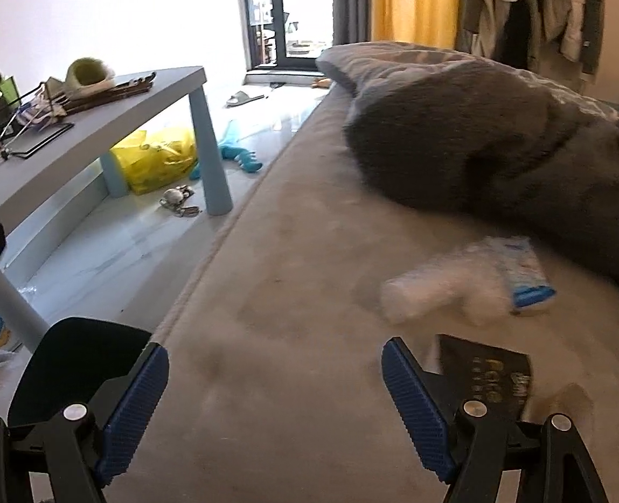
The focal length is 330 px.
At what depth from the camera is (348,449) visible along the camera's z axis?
143 millimetres

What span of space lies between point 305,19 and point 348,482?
93.05 inches

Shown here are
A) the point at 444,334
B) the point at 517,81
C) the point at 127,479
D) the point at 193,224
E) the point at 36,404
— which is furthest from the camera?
the point at 193,224

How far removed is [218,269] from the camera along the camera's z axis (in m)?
0.244

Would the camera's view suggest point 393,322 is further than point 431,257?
No

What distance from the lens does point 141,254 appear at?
2.853 ft

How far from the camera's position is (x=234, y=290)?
0.219 metres

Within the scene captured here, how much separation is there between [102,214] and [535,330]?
123.1cm

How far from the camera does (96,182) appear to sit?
1019 millimetres

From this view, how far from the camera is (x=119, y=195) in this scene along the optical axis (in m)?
1.085

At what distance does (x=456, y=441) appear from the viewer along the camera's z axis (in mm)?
66

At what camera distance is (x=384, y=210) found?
0.293 meters

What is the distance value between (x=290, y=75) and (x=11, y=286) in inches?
80.79

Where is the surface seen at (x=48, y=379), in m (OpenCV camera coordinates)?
(-0.358, 0.181, 0.329)

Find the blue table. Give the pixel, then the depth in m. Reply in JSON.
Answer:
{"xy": [103, 133], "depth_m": 0.463}

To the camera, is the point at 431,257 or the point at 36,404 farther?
the point at 36,404

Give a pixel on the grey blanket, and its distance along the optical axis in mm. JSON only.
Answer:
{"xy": [545, 171], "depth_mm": 219}

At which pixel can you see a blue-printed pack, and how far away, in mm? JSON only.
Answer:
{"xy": [524, 275], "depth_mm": 226}

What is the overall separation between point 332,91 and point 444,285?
0.535 meters

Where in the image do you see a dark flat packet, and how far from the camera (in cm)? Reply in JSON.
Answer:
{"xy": [486, 370], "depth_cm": 16.6}

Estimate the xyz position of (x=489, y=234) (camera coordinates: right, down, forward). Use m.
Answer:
(0.169, -0.016, 0.277)
